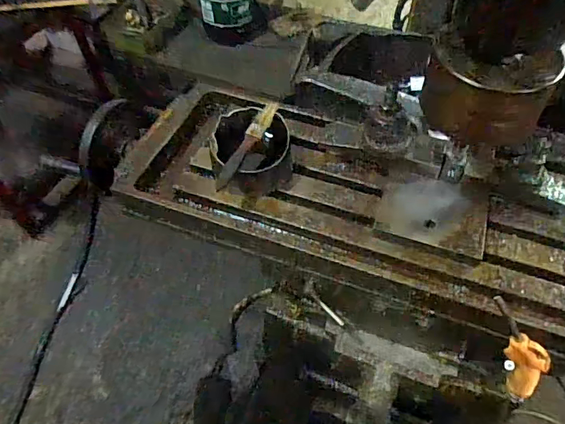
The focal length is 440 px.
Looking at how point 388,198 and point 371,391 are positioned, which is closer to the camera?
point 388,198

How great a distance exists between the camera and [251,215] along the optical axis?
1.827 feet

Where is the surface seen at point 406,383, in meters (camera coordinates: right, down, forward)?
(0.178, 0.243, 0.623)

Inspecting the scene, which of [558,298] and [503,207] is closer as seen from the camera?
[558,298]

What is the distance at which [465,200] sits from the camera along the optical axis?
536 millimetres

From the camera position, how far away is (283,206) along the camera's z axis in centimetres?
56.8

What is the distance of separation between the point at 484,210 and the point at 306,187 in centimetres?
22.7

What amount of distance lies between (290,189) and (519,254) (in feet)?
0.965

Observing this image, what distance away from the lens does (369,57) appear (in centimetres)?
76.9

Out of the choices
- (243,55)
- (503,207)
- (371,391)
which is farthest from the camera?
(243,55)

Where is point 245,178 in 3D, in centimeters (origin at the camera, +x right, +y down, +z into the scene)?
(-4.7, -4.5, 57.7)

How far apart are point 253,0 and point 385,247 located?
1.242 m

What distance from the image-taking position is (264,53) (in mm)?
1560

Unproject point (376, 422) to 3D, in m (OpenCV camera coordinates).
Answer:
(0.131, 0.289, 0.608)

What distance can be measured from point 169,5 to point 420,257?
4.729 ft

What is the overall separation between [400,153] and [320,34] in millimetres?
365

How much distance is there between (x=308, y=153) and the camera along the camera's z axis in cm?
60.9

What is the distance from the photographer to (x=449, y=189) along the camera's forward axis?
21.46 inches

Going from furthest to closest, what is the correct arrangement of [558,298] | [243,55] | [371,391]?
[243,55]
[371,391]
[558,298]

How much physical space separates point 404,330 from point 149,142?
45.6 cm

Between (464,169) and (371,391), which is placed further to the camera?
(371,391)

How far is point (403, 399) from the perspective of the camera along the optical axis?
2.023 feet

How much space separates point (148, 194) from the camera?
60.4 cm
